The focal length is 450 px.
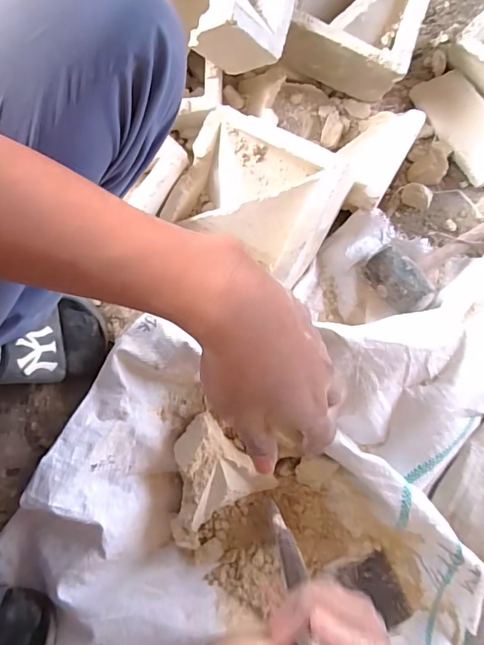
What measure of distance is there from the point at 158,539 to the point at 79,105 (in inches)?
19.86

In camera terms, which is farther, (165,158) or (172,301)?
(165,158)

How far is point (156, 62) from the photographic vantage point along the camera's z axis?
10.20 inches

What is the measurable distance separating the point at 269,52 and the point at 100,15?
0.371 metres

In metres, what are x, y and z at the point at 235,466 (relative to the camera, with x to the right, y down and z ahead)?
(-0.008, 0.160, 0.569)

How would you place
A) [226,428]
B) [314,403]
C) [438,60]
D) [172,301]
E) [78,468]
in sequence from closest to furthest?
1. [172,301]
2. [314,403]
3. [78,468]
4. [226,428]
5. [438,60]

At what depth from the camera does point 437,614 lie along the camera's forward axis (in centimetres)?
57.3

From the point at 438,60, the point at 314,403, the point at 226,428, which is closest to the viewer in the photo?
the point at 314,403

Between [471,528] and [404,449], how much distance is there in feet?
0.429

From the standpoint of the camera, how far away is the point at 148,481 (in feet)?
1.934

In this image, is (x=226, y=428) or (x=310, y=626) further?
(x=226, y=428)

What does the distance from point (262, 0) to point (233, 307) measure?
53.8 cm

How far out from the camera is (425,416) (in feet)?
1.830

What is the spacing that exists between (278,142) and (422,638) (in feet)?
1.927

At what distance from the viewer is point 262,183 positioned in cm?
57.3

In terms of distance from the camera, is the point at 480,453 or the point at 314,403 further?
the point at 480,453

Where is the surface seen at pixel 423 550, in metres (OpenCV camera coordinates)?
(0.196, 0.239, 0.544)

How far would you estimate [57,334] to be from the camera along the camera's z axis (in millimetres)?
582

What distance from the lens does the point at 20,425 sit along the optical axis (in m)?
0.611

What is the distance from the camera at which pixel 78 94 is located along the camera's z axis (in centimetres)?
25.0

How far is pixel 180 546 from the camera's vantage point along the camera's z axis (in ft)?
1.877

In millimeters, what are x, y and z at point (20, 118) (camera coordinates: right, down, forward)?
(-134, -124, 253)

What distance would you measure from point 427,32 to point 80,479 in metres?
0.893
